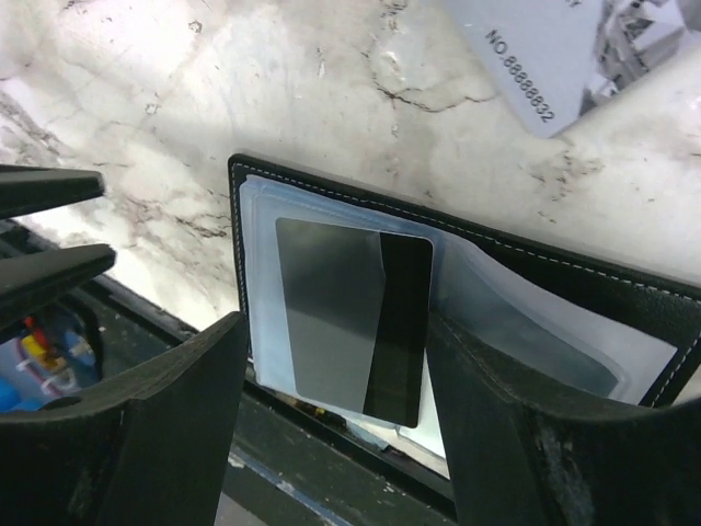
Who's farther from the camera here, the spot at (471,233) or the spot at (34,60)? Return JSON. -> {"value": "spot at (34,60)"}
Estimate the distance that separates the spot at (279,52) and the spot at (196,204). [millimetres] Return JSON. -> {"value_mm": 81}
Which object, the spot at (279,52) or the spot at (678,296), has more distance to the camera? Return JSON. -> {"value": "spot at (279,52)"}
